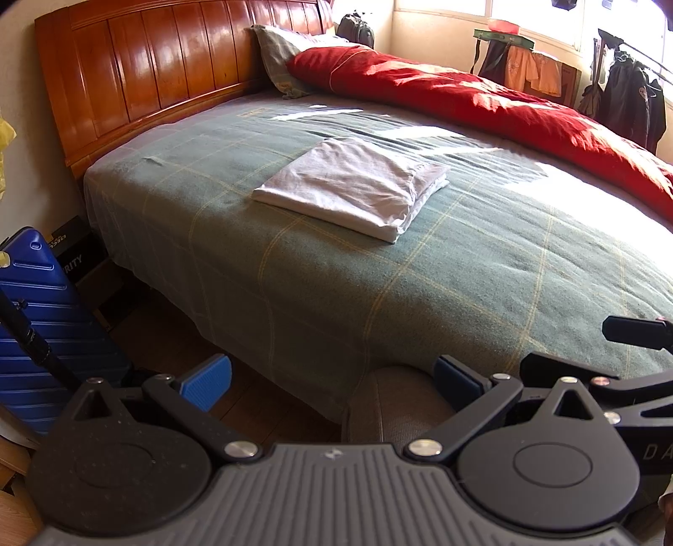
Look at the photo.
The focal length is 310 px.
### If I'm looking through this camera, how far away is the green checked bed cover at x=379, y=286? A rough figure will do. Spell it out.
Thirty-seven centimetres.

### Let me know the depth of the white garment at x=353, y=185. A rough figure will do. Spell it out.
Forty-nine centimetres.

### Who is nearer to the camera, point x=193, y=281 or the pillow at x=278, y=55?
Point x=193, y=281.

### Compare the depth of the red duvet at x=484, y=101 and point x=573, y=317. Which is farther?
The red duvet at x=484, y=101.

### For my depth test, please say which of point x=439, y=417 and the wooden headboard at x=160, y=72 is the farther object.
The wooden headboard at x=160, y=72.

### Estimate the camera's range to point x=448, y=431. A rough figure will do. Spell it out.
Seven centimetres.

